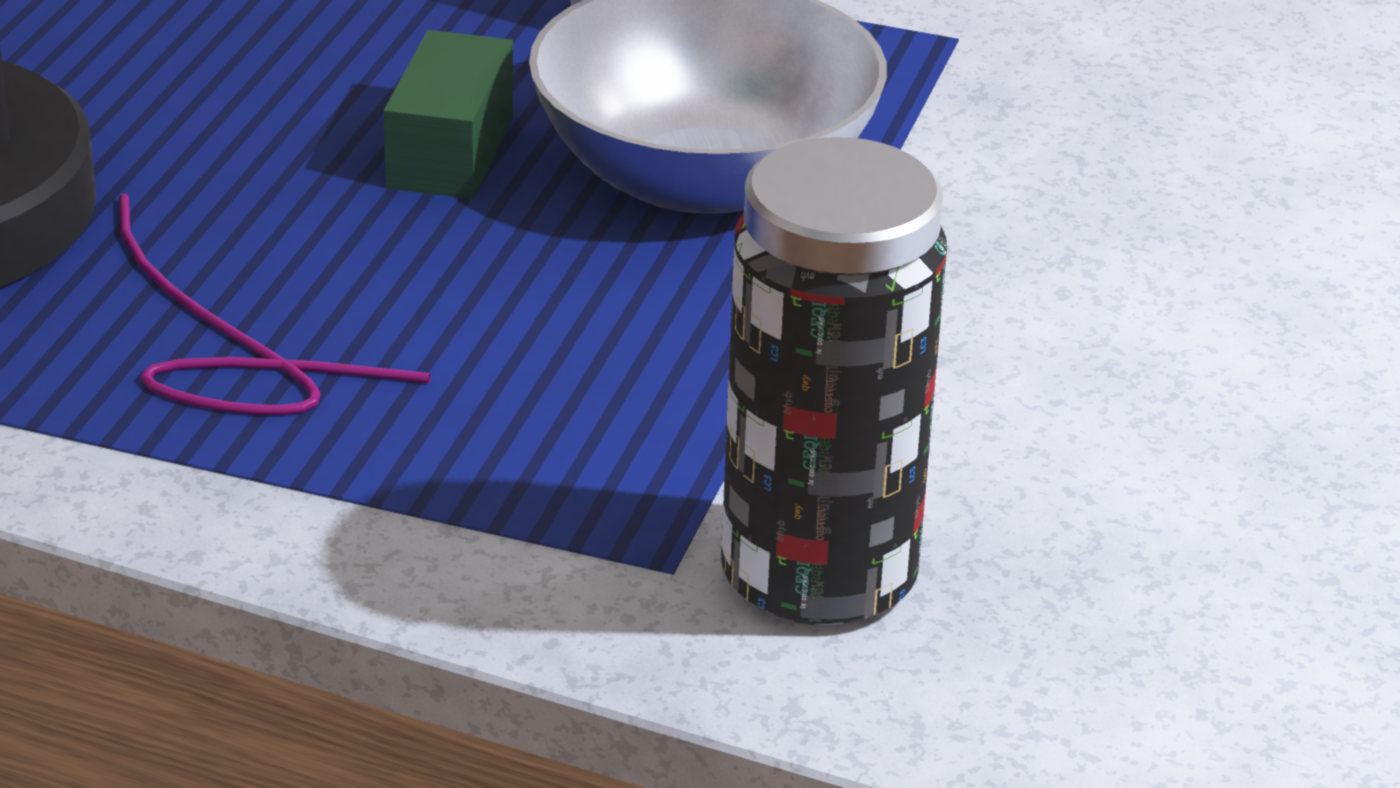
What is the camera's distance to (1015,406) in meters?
1.155

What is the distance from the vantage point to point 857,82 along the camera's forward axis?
4.180 feet

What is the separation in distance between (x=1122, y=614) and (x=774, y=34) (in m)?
0.351

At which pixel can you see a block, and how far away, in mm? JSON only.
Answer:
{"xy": [449, 114], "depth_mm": 1242}

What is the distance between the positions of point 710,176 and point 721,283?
0.041 metres

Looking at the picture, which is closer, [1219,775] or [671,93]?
[1219,775]

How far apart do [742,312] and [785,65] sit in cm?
33.1

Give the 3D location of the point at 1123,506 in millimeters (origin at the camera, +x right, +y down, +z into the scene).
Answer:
(147, 39, 1107)

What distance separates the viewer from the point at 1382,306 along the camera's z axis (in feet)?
3.992

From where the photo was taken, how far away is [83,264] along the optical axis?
121.1cm

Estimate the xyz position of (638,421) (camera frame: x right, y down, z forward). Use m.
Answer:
(-0.022, 0.010, 1.138)

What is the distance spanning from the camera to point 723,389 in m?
1.156

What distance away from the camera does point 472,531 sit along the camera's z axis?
108.5cm

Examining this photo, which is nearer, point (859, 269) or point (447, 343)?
point (859, 269)

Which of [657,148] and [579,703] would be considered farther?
[657,148]

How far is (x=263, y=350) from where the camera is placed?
116.1cm

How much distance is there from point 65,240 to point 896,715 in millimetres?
396

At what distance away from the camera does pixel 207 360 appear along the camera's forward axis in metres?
1.155
